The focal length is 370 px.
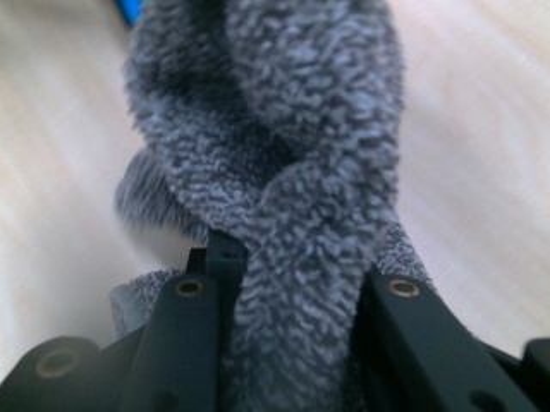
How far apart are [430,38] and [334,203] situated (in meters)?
0.130

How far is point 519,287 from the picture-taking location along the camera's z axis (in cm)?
13.0

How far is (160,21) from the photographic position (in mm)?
77

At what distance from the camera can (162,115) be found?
86 millimetres

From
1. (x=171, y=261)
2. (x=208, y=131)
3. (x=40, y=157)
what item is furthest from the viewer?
(x=40, y=157)

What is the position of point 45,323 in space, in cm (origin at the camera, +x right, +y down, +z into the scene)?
(-7.9, 4.0, 12.0)

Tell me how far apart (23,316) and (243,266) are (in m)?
0.093

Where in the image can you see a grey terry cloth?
[281,172]

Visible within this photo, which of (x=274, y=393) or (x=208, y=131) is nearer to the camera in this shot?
(x=274, y=393)

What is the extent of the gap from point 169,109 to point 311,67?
0.037 metres

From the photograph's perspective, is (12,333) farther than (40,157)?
No

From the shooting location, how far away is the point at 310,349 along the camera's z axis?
66 millimetres

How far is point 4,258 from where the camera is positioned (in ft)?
0.415

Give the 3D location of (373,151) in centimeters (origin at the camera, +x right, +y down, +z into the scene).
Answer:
(1.7, -1.0, 6.7)

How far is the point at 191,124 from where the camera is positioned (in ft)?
0.286

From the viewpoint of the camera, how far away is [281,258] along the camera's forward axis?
0.071 metres

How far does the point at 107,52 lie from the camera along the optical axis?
158mm
